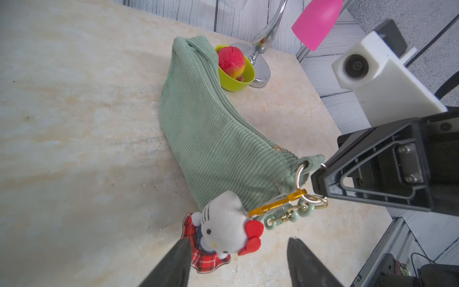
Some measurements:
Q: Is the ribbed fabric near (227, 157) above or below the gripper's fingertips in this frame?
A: The ribbed fabric near (227, 157) appears above the gripper's fingertips in the frame.
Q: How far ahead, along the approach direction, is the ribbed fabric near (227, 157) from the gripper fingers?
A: 3.5 inches more.
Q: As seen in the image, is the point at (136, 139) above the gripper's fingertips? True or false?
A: True.
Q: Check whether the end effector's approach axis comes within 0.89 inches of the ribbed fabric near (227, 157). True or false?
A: True.
